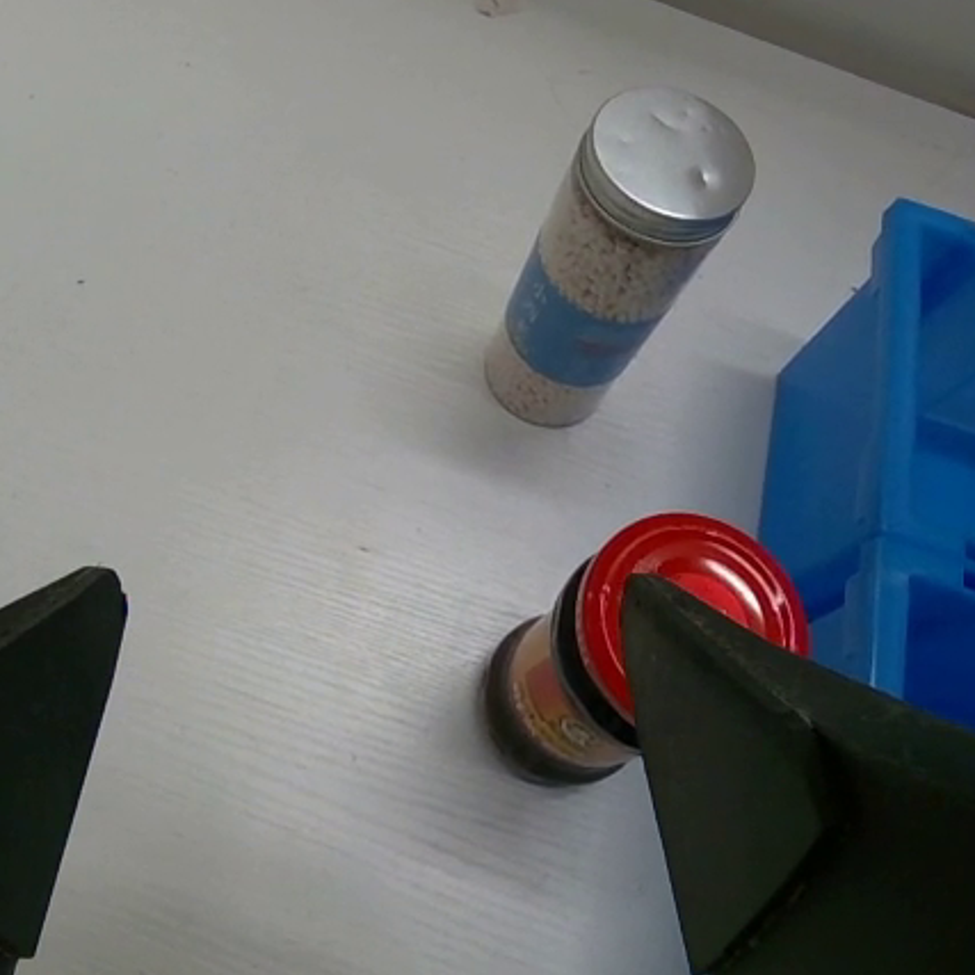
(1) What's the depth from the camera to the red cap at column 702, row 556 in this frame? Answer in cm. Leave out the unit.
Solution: 25.2
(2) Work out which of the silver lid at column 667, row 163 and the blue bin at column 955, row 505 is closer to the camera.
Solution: silver lid
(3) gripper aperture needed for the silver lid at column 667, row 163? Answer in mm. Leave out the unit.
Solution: 56
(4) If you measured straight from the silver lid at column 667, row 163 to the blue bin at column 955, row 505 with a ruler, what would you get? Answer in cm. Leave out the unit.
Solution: 25.8
